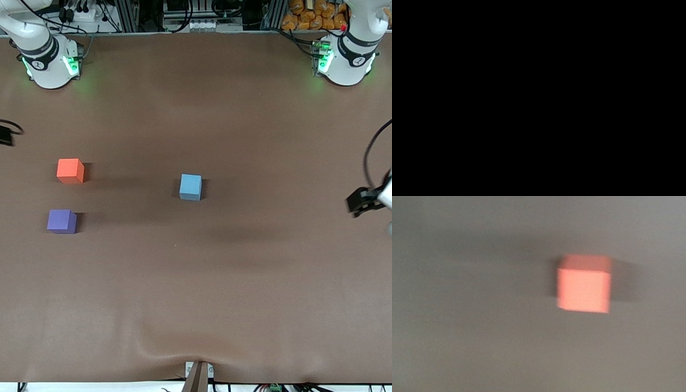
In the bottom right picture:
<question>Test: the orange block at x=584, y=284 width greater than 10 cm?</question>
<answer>No.</answer>
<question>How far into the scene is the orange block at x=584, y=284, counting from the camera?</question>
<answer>0.475 m.</answer>
